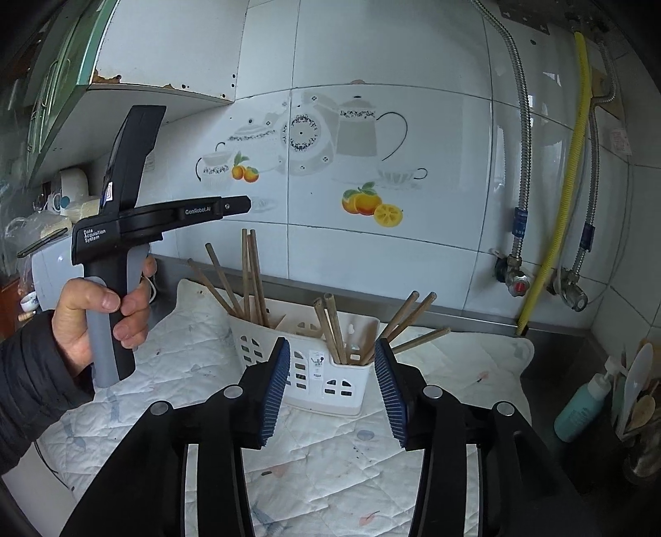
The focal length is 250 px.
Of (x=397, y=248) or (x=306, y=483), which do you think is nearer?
(x=306, y=483)

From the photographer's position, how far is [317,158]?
386 mm

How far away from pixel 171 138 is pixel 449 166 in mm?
602

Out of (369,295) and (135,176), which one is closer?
(135,176)

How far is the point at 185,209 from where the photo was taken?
14.7 cm

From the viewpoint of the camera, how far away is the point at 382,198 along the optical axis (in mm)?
381

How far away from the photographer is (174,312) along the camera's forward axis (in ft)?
1.812

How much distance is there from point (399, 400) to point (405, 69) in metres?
0.432

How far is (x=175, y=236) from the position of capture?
563 mm

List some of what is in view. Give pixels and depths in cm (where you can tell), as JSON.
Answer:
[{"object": "quilted cloth", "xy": [314, 475], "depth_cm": 24.6}, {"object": "white plastic utensil holder", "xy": [331, 372], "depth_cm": 30.2}, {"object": "teal bottle", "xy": [578, 407]}]

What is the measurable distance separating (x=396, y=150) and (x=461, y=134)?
0.354 feet

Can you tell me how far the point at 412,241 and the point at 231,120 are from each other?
41.0 centimetres

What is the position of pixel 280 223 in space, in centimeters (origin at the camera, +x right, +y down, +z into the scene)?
(-9.0, -10.6, 45.6)

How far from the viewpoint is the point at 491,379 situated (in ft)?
1.237

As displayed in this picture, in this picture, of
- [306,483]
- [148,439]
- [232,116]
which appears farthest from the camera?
[232,116]

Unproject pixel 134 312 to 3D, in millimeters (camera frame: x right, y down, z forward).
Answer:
(-155, 24, 157)

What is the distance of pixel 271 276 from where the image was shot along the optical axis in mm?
507

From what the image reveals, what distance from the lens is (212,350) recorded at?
1.456 ft
